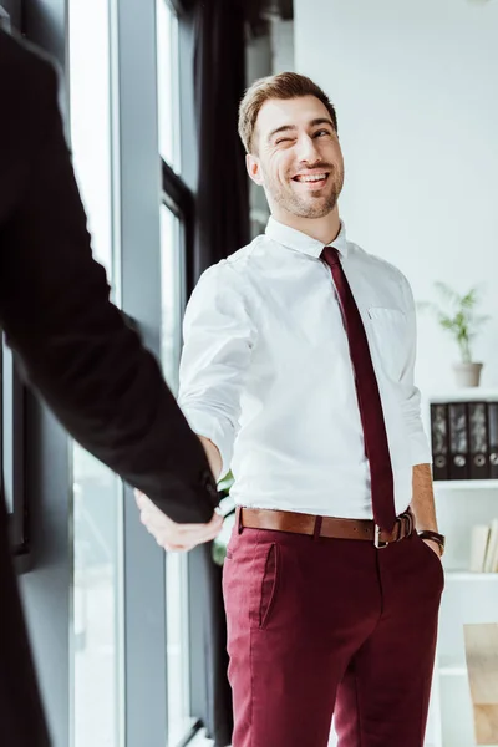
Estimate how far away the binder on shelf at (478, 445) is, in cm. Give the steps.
Edge pixels: (477, 401), (479, 479)
Actual span: about 30.7 cm
Span in pixels = sqrt((479 - 477)^2 + (479 - 401)^2) = 78 px
Focal length: about 910 px
Depth = focal length * actual span / span in pixels = 910 * 30.7 / 78 = 358.2 cm
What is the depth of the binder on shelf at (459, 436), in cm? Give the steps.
Edge pixels: (457, 402), (458, 480)
Actual span: about 30.6 cm
Span in pixels = sqrt((458 - 457)^2 + (480 - 402)^2) = 78 px
Depth = focal length * actual span / span in pixels = 910 * 30.6 / 78 = 357.0 cm
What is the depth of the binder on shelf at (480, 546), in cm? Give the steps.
Edge pixels: (482, 524), (476, 572)
Actual span: about 19.1 cm
Span in pixels = sqrt((482 - 476)^2 + (572 - 524)^2) = 48 px
Depth = focal length * actual span / span in pixels = 910 * 19.1 / 48 = 362.1 cm
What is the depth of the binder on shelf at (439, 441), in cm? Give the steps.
Edge pixels: (438, 402), (440, 480)
Actual span: about 30.7 cm
Span in pixels = sqrt((440 - 438)^2 + (480 - 402)^2) = 78 px
Depth = focal length * actual span / span in pixels = 910 * 30.7 / 78 = 358.2 cm
